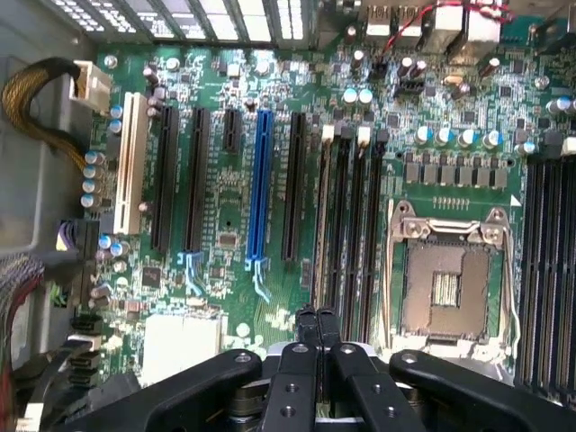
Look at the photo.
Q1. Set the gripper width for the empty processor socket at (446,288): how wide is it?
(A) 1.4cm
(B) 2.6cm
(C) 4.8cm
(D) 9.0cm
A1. (C) 4.8cm

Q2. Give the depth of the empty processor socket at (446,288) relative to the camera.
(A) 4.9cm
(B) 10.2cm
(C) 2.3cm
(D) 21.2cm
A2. (D) 21.2cm

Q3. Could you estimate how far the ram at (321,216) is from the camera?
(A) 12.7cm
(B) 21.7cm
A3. (B) 21.7cm

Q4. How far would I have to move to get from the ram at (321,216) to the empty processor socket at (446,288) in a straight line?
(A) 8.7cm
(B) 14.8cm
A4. (A) 8.7cm

